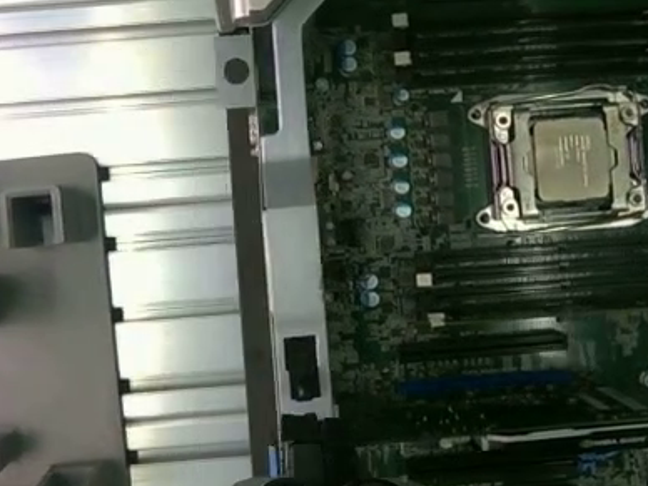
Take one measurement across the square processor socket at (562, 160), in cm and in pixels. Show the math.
Real size ≈ 8.3 cm
Edge pixels: (490, 166), (642, 154)
Size in pixels = √((642 − 490)² + (166 − 154)²) = 152 px
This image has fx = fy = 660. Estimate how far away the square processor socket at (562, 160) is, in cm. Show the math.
Distance from the camera = focal length × real size ÷ size in pixels = 660 × 8.3 ÷ 152 = 36.0 cm
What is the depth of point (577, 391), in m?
0.32
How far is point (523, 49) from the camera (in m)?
0.36
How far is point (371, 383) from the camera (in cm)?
35.1
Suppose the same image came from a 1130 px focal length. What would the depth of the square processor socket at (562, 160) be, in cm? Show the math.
Distance from the camera = focal length × real size ÷ size in pixels = 1130 × 8.3 ÷ 152 = 61.7 cm
